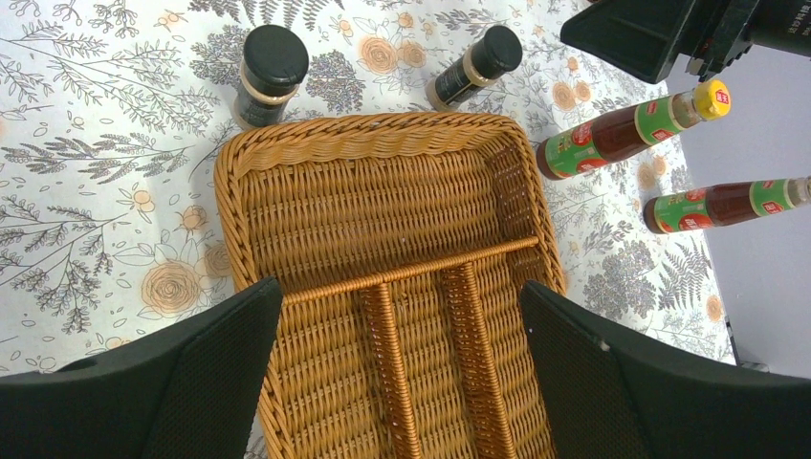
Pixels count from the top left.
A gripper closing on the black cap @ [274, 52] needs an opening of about 0.04 m.
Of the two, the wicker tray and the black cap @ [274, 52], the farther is the wicker tray.
